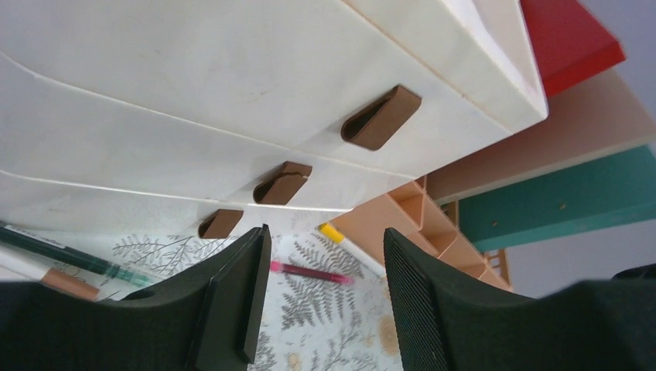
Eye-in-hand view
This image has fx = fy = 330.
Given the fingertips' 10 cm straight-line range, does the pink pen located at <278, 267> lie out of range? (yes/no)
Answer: Yes.
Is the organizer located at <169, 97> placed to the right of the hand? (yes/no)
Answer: No.
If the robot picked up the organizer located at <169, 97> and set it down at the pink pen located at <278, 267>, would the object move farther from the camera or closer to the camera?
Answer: farther
